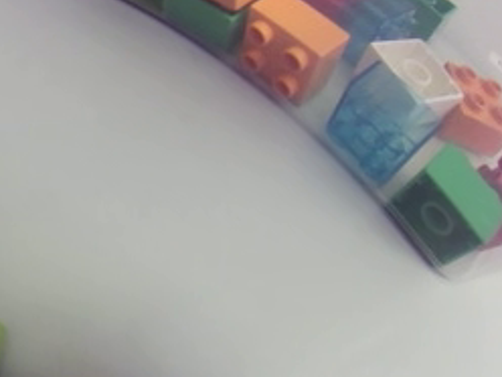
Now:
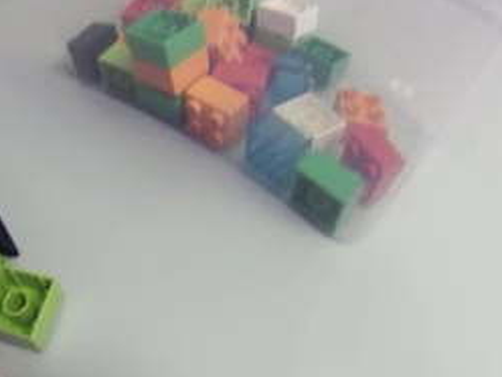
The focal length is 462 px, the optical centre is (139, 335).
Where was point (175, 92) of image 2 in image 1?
[234, 5]
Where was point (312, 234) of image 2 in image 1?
[414, 261]
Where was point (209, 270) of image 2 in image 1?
[261, 304]
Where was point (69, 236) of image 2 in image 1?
[37, 218]
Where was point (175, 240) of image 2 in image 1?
[210, 244]
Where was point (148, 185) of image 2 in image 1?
[171, 143]
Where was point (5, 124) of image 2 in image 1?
out of view
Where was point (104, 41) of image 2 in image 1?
out of view
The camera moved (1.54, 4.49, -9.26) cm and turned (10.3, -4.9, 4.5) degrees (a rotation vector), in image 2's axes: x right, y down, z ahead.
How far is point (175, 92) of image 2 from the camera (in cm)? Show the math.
In image 1: (234, 5)
Lens distortion: too large to triangulate
Depth ≈ 23.3 cm
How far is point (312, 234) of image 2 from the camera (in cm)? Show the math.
In image 1: (414, 261)
Lens distortion: too large to triangulate
Depth ≈ 23.3 cm
